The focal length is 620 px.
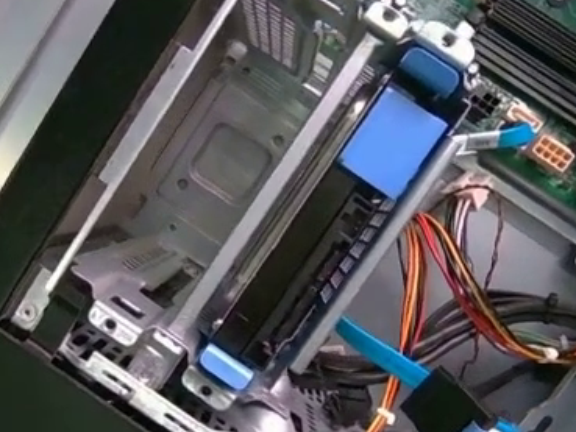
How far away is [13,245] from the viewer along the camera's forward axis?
17.1cm

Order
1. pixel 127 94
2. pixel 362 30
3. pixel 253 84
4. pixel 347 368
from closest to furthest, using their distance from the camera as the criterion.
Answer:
pixel 127 94 < pixel 362 30 < pixel 347 368 < pixel 253 84

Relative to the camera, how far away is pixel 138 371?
7.50 inches

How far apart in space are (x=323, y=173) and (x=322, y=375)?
0.121 m

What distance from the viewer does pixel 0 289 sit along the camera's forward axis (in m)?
0.171

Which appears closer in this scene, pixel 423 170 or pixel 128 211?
pixel 423 170

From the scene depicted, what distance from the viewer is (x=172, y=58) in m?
0.175

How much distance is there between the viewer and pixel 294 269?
0.633 ft

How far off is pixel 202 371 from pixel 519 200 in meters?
0.218

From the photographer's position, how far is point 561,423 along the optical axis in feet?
0.961

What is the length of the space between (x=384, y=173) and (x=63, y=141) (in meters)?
0.094

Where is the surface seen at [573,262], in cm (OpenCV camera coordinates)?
(14.9, 2.5, 34.3)

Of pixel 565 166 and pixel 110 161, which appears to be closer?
pixel 110 161

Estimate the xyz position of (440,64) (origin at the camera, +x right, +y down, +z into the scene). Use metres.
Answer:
(0.042, -0.042, 0.179)

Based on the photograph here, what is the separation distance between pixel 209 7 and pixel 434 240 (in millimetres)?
164

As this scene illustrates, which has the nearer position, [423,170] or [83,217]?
[83,217]

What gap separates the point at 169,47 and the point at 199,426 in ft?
0.361

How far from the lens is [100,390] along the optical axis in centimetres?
17.7

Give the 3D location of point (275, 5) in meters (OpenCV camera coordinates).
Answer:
(-0.005, -0.078, 0.233)

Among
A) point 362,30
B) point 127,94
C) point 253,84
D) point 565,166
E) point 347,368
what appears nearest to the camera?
point 127,94

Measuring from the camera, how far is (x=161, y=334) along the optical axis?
192 mm

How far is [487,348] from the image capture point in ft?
1.123

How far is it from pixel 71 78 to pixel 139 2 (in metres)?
0.028
